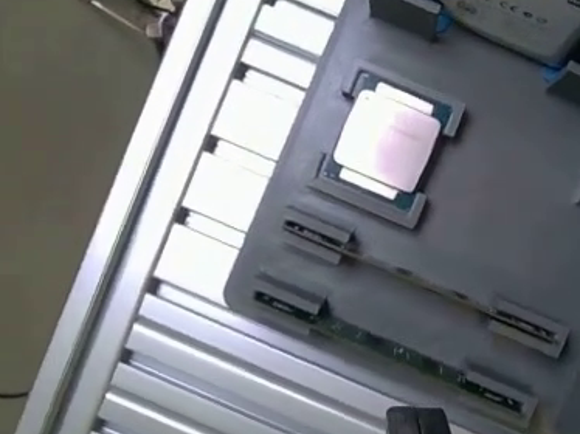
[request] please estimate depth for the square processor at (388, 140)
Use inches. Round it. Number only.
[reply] 11
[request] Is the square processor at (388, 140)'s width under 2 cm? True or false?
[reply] False
